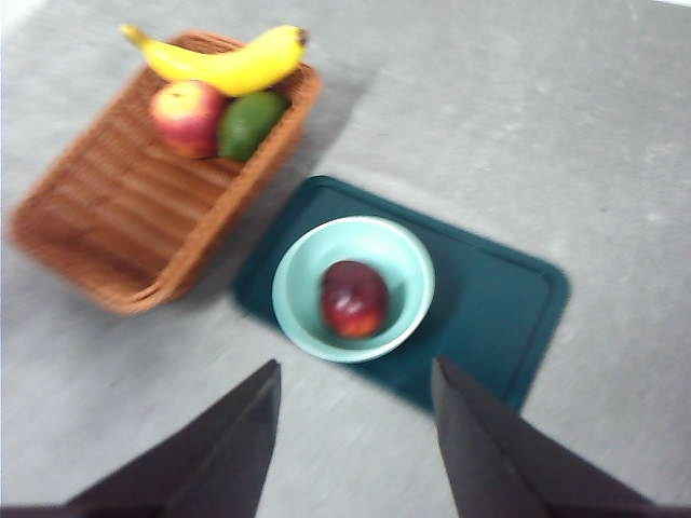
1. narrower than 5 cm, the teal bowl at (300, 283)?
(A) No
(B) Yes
A
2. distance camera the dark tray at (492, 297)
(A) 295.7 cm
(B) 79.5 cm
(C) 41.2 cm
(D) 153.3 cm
C
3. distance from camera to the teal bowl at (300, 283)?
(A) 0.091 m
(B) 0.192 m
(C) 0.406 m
C
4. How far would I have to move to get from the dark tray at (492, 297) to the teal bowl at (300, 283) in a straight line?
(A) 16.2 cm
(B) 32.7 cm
A
